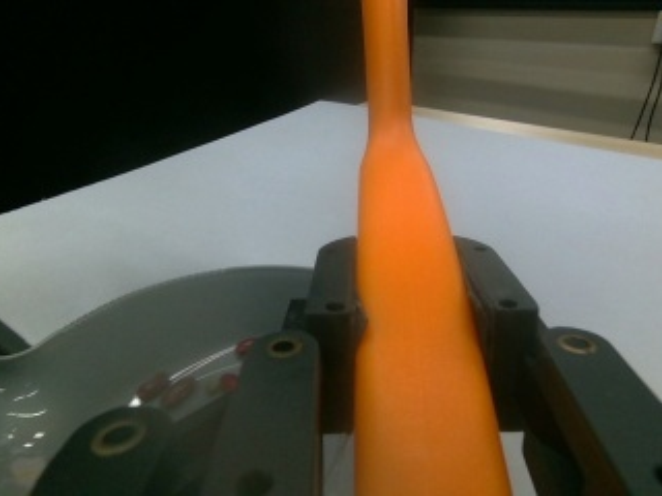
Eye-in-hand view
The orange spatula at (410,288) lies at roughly 8.7 cm from the camera.
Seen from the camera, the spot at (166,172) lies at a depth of 41.8 cm.
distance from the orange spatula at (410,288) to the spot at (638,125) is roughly 144.8 cm
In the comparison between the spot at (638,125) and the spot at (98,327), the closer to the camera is the spot at (98,327).
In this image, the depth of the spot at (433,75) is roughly 151.9 cm.
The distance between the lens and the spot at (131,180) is 40.9 cm.
